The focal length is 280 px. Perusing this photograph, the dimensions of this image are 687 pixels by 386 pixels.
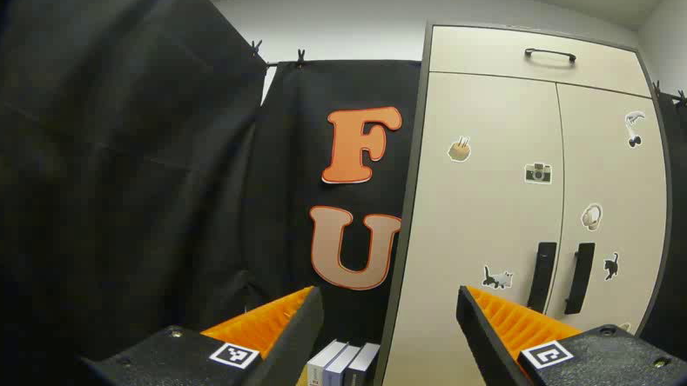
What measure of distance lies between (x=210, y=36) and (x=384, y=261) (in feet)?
3.657

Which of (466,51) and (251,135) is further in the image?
(251,135)

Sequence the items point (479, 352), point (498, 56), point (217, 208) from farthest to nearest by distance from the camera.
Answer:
1. point (217, 208)
2. point (498, 56)
3. point (479, 352)

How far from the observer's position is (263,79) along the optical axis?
1.168m

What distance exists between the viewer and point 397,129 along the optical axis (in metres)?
0.982

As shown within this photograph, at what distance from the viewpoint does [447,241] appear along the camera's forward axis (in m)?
0.429

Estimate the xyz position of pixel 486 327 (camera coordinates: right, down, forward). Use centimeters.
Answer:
(5.9, 7.2, 10.0)

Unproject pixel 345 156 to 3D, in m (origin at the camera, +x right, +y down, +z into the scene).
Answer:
(0.005, -0.151, 1.028)

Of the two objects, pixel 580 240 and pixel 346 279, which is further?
pixel 346 279

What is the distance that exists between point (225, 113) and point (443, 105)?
0.821 m

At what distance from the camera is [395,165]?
96.5cm

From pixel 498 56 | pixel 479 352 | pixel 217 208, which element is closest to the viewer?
pixel 479 352

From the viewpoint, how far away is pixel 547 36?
406mm

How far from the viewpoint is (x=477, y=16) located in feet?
4.234

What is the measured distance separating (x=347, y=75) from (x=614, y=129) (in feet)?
3.340

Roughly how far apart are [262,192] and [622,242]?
3.548 feet

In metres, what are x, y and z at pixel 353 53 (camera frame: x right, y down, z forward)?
(0.027, -0.865, 1.354)

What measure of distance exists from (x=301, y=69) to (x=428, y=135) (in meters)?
0.920

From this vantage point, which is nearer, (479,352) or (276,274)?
(479,352)

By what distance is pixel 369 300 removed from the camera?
956 mm

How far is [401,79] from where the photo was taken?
1.013m

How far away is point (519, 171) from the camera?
393mm

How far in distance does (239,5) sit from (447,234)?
2.574 m
